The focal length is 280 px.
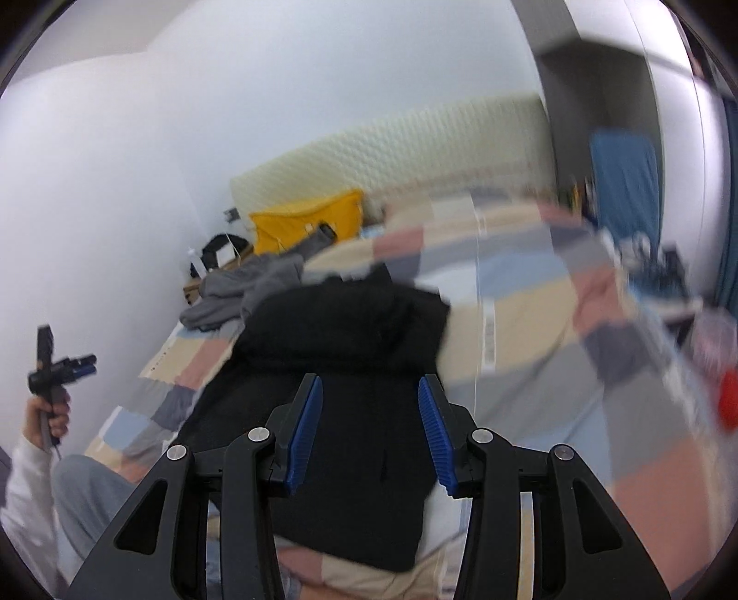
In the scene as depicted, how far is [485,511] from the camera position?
4.9 centimetres

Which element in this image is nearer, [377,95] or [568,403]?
[568,403]

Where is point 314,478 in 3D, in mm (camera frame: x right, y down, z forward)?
(-69, 232, 330)

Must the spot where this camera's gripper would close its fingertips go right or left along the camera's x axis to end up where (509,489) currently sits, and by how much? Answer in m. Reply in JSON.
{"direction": "right", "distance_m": 0.035}

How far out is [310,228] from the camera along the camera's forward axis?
1.318 meters

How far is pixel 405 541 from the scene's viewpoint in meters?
0.238

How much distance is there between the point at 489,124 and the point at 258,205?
1.270 metres

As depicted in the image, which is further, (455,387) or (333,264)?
(333,264)

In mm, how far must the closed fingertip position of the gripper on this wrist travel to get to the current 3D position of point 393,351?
366

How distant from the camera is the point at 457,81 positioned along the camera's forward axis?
3.130ft

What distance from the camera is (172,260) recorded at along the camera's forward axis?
1.509 meters

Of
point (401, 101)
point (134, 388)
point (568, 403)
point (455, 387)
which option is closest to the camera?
point (568, 403)

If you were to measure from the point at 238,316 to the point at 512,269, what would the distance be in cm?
89.3

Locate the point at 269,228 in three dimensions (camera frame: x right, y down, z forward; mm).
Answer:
(-504, -413, 1381)

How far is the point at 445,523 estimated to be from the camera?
274 millimetres

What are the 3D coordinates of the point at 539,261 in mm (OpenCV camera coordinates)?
(474, -127, 661)

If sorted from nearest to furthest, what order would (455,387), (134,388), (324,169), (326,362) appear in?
(455,387) → (326,362) → (134,388) → (324,169)

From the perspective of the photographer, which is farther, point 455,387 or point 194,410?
point 194,410

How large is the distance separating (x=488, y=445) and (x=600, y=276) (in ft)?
2.334

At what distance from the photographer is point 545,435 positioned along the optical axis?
1.084 ft

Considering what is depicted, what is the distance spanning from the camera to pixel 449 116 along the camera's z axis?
100.7cm

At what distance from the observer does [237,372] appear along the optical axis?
628mm

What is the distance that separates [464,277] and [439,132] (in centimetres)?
78.5

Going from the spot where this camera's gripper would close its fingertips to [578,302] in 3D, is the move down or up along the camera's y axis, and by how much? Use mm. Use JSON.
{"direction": "up", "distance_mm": 49}

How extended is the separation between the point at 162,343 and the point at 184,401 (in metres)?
1.019

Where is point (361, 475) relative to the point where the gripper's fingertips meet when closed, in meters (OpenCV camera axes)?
(-0.007, 0.189, 0.205)

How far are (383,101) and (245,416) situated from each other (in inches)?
54.26
